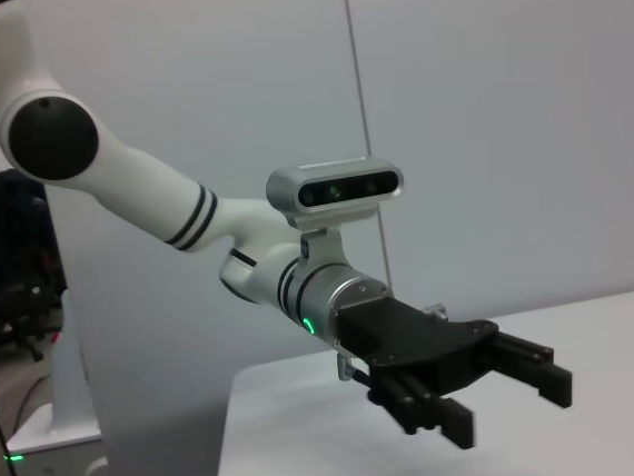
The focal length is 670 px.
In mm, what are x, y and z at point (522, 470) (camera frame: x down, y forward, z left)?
(185, 537, -163)

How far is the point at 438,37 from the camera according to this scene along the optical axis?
83.1 centimetres

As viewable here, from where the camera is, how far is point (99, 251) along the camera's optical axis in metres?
0.849

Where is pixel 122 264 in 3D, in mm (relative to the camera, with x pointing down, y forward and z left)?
(33, 853, 243)

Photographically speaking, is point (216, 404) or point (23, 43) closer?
point (23, 43)

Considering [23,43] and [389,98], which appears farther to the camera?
[389,98]

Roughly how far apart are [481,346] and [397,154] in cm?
45.1

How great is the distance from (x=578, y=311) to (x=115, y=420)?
61.3cm

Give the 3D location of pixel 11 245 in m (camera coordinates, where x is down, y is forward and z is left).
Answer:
(0.026, 2.550, 1.133)

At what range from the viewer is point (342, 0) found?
81.0cm

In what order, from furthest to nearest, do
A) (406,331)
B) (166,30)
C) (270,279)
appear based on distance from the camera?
(166,30) → (270,279) → (406,331)

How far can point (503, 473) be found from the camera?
538 millimetres

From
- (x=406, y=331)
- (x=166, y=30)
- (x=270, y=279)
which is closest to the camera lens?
(x=406, y=331)

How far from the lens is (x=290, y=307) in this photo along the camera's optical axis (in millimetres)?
546

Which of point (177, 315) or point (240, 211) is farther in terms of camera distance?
point (177, 315)

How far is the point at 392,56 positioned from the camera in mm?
830

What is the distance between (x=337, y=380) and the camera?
773 mm

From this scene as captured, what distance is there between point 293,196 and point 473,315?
0.475m

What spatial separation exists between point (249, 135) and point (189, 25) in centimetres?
14.5

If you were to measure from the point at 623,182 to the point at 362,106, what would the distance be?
1.168 feet

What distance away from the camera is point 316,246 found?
541 mm

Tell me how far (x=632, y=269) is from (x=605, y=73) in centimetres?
25.8

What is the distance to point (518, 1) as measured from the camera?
0.830 metres
